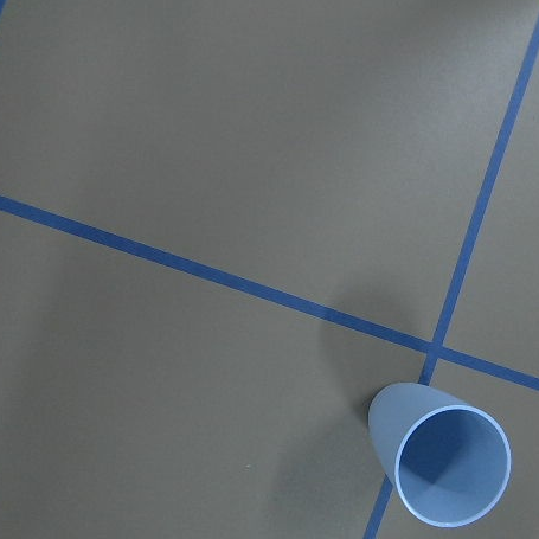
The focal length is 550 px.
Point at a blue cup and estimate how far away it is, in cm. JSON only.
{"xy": [443, 453], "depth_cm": 41.7}
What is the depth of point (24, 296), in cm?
40.0
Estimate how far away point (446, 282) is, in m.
0.455
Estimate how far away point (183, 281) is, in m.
0.419
